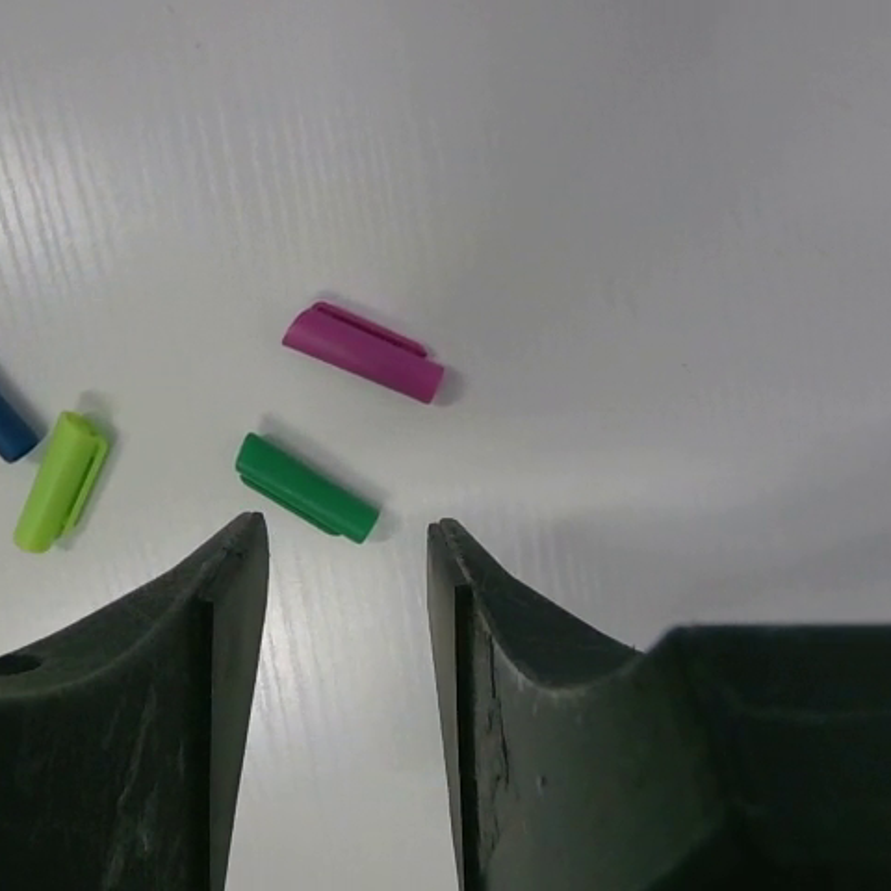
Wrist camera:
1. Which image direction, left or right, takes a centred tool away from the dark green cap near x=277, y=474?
right
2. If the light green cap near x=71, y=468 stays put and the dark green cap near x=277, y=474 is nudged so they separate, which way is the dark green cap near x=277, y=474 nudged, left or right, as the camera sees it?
right
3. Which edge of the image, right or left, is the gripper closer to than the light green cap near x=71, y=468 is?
right
